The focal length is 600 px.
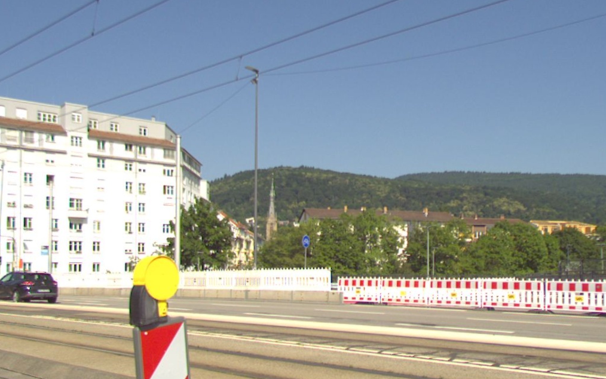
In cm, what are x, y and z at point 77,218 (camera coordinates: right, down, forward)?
(-3015, 388, 8090)

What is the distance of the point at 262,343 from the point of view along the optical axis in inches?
372

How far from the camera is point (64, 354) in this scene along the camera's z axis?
8.61 meters

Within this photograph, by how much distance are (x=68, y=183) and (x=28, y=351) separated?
77653 millimetres

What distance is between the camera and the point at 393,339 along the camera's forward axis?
33.0 feet

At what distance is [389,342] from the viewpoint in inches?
386

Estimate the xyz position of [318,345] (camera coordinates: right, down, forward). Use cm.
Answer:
(26, 243, 938)

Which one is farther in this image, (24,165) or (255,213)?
(24,165)

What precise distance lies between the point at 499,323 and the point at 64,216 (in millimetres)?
75015

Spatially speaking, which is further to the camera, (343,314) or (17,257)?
(17,257)

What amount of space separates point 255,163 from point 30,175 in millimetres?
55830

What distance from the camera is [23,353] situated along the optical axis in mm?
8662

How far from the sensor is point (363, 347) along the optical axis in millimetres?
8927

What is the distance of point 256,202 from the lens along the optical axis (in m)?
33.3

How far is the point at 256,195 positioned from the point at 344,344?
2404 centimetres

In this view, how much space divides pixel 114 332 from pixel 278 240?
65.8m

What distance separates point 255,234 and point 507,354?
83.6 ft

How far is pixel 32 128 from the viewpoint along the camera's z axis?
80.8 metres

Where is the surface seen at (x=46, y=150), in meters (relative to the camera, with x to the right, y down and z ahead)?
(-33.59, -4.81, 80.36)

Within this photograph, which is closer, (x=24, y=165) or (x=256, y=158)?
(x=256, y=158)

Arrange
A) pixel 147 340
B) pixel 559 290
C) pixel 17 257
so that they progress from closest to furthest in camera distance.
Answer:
1. pixel 147 340
2. pixel 559 290
3. pixel 17 257

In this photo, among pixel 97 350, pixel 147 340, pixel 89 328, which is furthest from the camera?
pixel 89 328

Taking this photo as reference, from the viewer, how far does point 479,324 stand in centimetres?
1500
